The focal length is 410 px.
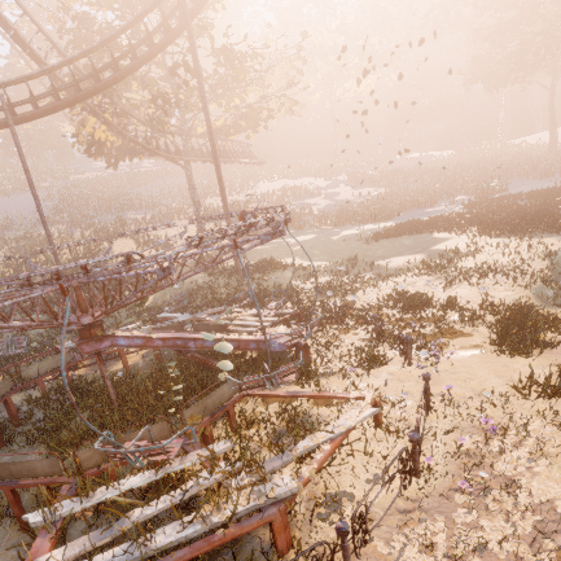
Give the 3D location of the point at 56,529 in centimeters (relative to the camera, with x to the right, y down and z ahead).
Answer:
(-292, 324, 489)

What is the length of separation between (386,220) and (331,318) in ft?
68.4

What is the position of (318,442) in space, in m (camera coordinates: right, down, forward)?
(0.57, 2.48, 6.04)

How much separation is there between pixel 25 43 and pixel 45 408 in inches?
761

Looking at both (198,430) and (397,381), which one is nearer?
(198,430)

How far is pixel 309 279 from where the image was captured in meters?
19.0

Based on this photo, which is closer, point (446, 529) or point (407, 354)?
point (446, 529)

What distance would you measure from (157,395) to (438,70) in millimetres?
65541

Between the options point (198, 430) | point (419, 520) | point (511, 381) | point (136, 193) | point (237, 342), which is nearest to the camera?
point (419, 520)

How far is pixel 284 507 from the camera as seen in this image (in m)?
4.92

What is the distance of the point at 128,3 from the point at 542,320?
89.1 feet

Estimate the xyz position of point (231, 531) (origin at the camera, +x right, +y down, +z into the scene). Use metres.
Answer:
(-0.59, 3.03, 4.61)

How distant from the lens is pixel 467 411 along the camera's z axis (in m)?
7.49

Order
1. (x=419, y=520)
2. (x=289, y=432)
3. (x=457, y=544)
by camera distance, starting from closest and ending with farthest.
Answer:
(x=457, y=544), (x=419, y=520), (x=289, y=432)

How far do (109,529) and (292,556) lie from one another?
2375 millimetres

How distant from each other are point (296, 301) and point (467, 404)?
9.00m

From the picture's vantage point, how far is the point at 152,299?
2107cm

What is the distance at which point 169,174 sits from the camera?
73411mm

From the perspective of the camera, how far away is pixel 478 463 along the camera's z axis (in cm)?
608

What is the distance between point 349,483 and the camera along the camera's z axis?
6054 millimetres

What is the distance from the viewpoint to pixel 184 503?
6052 mm

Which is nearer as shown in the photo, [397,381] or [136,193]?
[397,381]

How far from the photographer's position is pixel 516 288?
13538 millimetres
